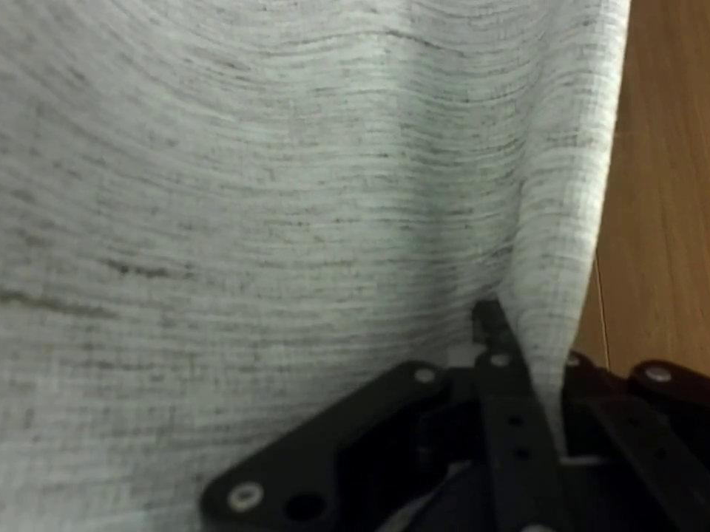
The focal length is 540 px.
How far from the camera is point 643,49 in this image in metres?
1.059

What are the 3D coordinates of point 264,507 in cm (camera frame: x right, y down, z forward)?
(-1.4, 3.7, 8.5)

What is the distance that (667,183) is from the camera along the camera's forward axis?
99.1 centimetres

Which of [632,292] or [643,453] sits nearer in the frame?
[643,453]

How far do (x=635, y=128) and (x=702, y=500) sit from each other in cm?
115.5

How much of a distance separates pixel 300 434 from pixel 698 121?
1.103 m

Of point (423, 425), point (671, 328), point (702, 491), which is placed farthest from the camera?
point (671, 328)

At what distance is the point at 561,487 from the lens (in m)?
0.077

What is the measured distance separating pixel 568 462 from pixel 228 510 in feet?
0.190

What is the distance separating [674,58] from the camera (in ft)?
3.282

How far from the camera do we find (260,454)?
0.320 ft

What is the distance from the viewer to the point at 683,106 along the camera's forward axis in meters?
0.977

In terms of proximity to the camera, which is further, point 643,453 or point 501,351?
point 501,351

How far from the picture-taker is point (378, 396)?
112 millimetres

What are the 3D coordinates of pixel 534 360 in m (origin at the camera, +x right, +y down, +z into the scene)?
(0.044, 0.023, 0.131)

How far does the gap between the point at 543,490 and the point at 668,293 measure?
1.050 metres

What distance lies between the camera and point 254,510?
0.085 meters
